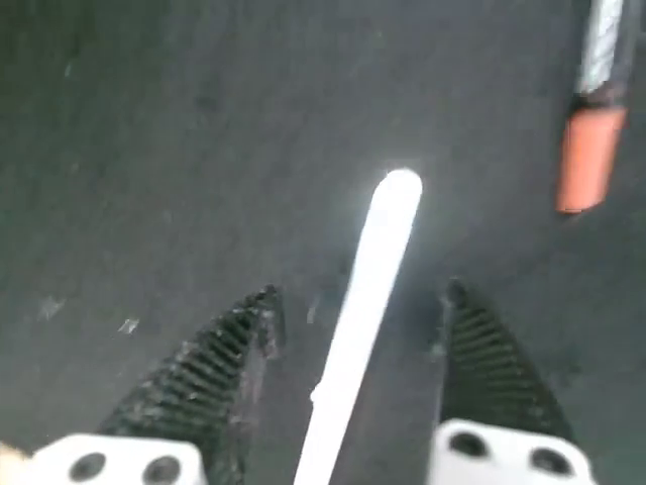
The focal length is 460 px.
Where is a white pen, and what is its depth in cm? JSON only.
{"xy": [391, 214], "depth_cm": 14.3}
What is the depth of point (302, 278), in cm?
15.2
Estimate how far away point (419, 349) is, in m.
0.17
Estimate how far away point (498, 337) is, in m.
0.11
